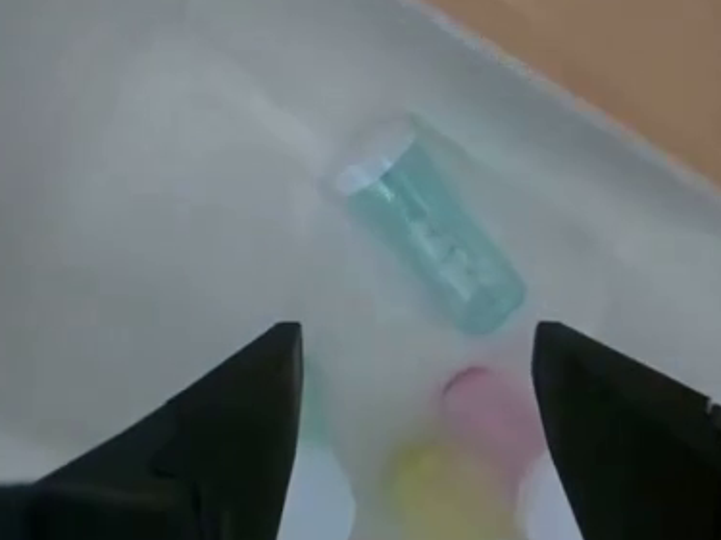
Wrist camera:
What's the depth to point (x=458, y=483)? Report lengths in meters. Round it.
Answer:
0.21
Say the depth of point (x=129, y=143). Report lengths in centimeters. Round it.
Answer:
17
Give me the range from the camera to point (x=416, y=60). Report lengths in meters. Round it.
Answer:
0.18
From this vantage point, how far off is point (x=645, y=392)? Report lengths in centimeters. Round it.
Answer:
8
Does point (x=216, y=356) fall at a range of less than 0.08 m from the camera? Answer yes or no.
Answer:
No
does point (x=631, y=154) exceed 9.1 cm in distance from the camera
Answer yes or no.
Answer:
Yes
